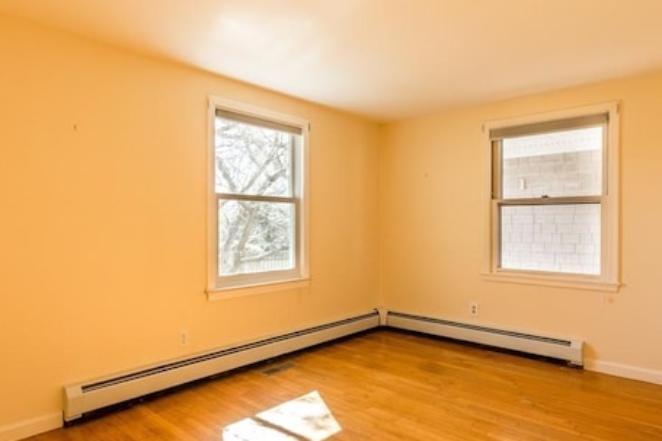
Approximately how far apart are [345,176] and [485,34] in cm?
237

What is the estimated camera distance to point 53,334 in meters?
2.68

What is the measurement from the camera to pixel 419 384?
136 inches

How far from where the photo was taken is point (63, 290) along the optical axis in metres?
2.73

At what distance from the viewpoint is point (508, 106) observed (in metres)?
4.37

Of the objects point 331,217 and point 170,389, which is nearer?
point 170,389

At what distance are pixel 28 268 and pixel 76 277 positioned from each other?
284mm

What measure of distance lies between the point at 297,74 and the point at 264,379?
8.40 ft

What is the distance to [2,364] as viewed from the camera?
2481 millimetres

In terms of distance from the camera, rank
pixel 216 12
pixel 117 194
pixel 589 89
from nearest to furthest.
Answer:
1. pixel 216 12
2. pixel 117 194
3. pixel 589 89

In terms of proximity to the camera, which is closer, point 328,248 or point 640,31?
point 640,31

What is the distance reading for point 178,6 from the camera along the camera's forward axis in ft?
8.04

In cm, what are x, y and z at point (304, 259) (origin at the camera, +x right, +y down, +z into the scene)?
(-28, 41, 444)

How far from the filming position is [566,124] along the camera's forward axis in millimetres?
4005

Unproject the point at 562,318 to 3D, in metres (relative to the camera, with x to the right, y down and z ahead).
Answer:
(2.15, 0.91, 4.05)

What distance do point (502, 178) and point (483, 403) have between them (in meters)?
2.33

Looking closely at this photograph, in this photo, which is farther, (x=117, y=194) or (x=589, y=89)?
(x=589, y=89)

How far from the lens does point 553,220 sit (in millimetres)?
4157

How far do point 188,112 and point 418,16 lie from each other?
1.89 m

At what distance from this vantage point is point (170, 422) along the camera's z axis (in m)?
2.74

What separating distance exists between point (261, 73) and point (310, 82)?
1.54 feet

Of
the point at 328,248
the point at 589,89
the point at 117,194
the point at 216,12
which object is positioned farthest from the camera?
the point at 328,248

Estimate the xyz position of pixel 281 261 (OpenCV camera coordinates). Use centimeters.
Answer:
(-50, 41, 429)
